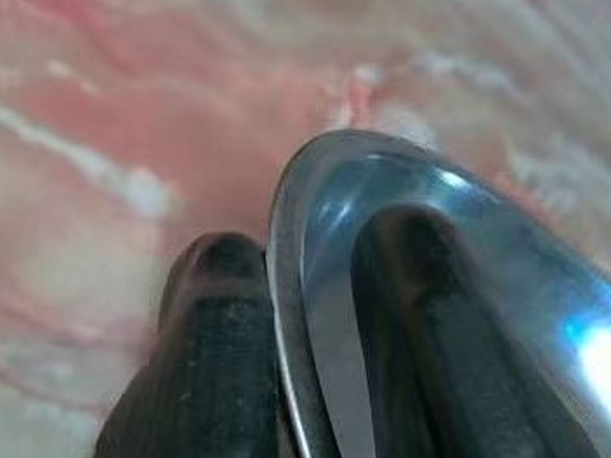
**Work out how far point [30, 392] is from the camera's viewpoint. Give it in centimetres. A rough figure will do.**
~13 centimetres.

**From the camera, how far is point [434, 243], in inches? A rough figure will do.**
~4 inches.

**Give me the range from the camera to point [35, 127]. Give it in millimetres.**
~179 millimetres.

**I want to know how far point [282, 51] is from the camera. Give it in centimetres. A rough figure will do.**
~27 centimetres.

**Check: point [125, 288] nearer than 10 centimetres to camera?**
No.

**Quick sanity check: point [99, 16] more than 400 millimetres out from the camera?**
No.

